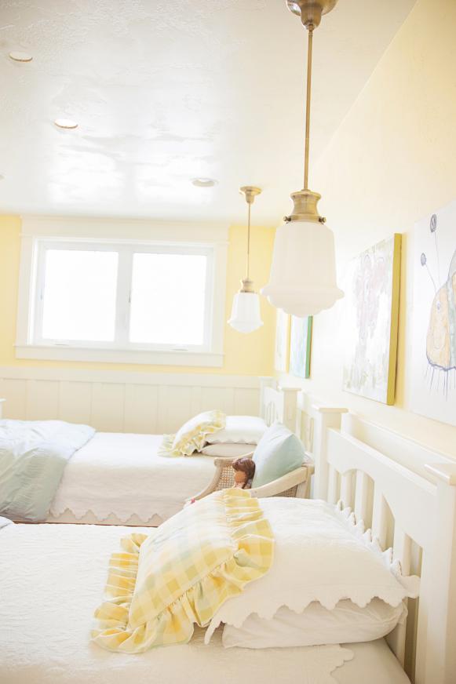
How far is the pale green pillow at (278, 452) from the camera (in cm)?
235.5
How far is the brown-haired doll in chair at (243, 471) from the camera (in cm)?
252.5
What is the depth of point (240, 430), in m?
3.264
